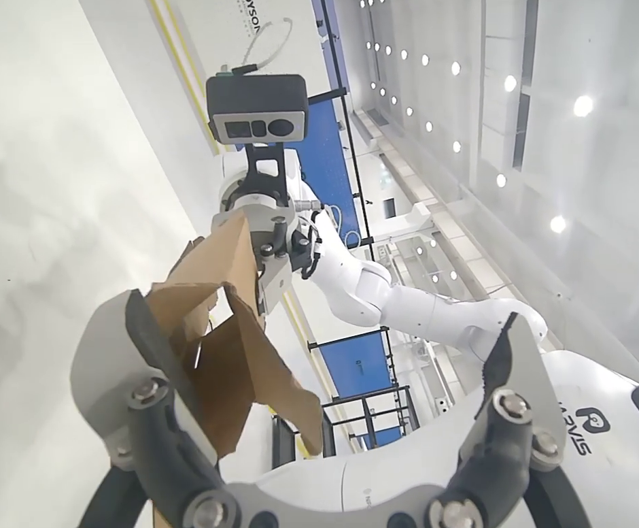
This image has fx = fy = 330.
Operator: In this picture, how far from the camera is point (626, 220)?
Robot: 3.36 m
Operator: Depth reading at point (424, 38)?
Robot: 6.15 m
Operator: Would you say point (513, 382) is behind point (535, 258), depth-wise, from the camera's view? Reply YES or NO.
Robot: NO
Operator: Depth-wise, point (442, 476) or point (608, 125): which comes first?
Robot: Point (442, 476)
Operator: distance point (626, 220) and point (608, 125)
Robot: 1.05 m
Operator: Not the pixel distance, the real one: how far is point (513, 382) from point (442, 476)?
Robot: 0.40 m
